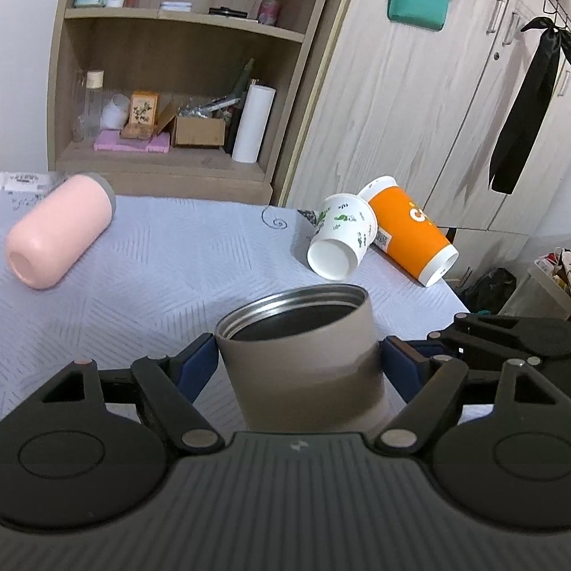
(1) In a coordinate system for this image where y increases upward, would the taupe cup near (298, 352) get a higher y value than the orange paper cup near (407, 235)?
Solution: No
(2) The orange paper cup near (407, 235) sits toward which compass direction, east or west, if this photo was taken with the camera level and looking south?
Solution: West
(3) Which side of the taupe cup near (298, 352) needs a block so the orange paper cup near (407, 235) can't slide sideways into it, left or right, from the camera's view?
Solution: Right
